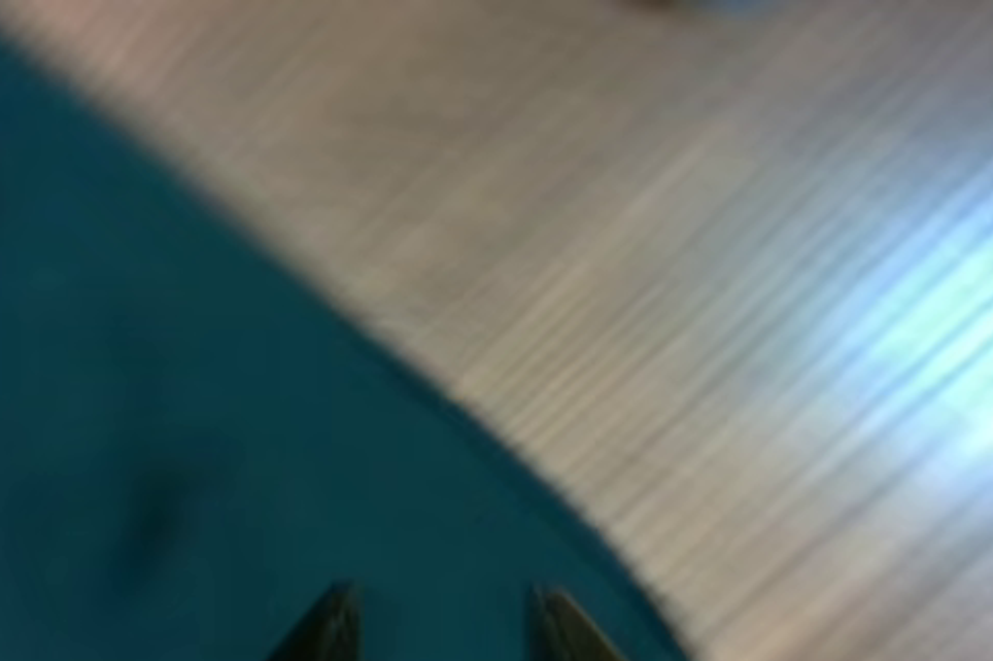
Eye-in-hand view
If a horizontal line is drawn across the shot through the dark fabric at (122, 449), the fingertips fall below it.
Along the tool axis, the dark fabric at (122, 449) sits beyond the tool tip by 9.1 centimeters.
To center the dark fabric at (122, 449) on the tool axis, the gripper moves 9.6 centimeters left and 2.9 centimeters down.
